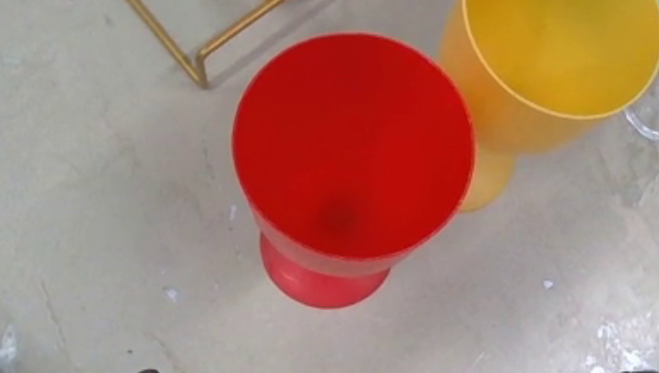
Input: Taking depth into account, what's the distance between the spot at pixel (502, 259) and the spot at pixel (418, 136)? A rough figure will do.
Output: About 0.15 m.
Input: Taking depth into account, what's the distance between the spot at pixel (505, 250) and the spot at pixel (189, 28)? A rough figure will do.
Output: About 0.22 m.
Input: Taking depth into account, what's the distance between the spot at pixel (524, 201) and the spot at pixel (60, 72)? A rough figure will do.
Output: About 0.27 m.
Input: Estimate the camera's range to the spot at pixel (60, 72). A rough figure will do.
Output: About 0.43 m.
